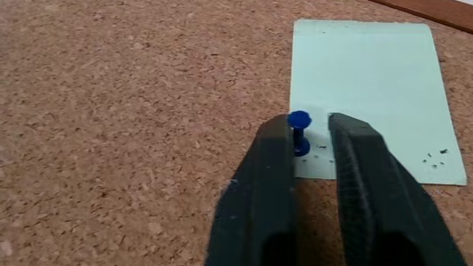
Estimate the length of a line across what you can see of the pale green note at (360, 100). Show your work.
True span ~ 5.2 cm
Endpoints: (289, 98), (447, 104)
Span in the image = sqrt((447 - 289)**2 + (104 - 98)**2) = 158 px
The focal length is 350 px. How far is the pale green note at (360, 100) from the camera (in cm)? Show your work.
Distance = focal length * true span / span in the image = 350 * 5.2 / 158 = 11.5 cm
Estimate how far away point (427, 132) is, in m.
0.106
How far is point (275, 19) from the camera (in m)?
0.145
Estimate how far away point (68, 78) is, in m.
0.122
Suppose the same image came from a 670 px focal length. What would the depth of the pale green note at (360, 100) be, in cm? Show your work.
Distance = focal length * true span / span in the image = 670 * 5.2 / 158 = 22.1 cm
